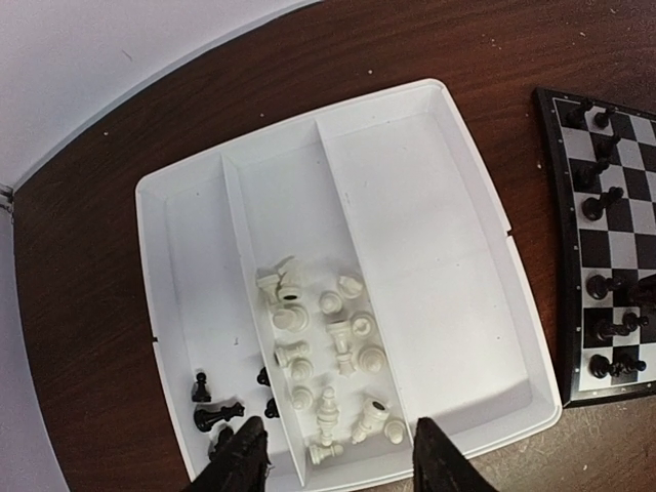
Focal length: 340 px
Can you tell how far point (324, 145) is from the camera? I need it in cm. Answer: 25.6 centimeters, roughly.
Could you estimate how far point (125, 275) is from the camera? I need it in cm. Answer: I'd say 28.8 centimeters.
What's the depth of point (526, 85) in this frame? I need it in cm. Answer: 27.7 centimeters from the camera.
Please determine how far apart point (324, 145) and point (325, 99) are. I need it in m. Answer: I get 0.072 meters.
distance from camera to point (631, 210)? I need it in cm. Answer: That's 22.4 centimeters.
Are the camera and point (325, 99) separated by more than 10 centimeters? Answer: Yes.
